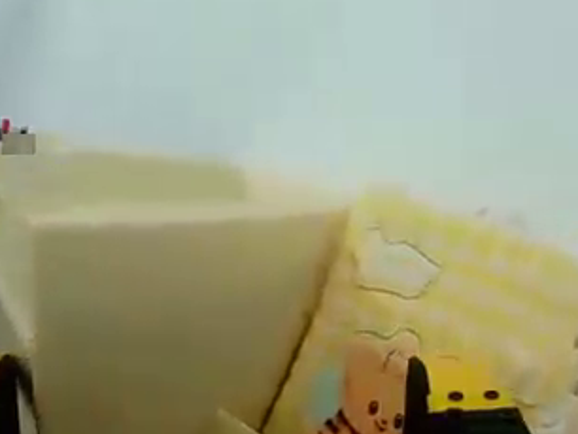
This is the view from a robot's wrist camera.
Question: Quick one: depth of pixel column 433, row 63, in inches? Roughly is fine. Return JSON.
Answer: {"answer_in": 9}

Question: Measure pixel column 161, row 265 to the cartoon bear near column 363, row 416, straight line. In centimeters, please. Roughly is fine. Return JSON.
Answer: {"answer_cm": 11}

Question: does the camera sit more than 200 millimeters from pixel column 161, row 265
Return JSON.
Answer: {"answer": false}

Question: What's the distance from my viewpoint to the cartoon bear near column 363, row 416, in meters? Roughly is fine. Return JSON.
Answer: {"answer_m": 0.15}

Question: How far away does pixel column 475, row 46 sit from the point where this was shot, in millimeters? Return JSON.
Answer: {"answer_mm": 206}

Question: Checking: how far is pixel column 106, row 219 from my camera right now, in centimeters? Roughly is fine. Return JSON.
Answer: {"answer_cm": 8}

